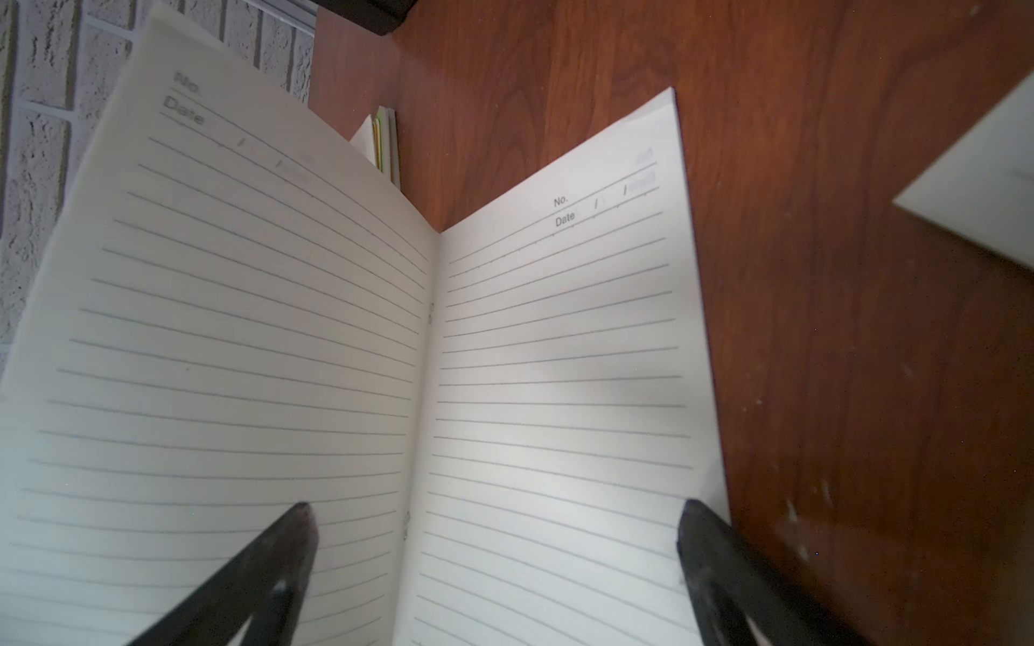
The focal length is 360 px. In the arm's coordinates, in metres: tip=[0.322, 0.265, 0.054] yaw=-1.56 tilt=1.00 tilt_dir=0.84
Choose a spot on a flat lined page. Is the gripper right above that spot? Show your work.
Flat lined page: at (560, 364)
Spot straight below the gripper: (595, 491)
Error right in the image ≈ -0.015 m
Error up in the image ≈ 0.040 m
Image right, in the arm's axes = (cos(yaw), sin(yaw)) = (cos(-1.56), sin(-1.56)) = (0.011, -1.000)
Image up, in the arm's axes = (-sin(yaw), cos(yaw)) = (1.000, 0.011)
Move = error right × image right + error up × image up = -0.015 × (0.011, -1.000) + 0.040 × (1.000, 0.011) = (0.040, 0.015) m
New position = tip + move = (0.322, 0.265) + (0.040, 0.015) = (0.362, 0.280) m
Length of the move = √(0.040² + 0.015²) = 0.043 m
Lined up (within 0.02 m)? 0.043 ≥ 0.02, so no
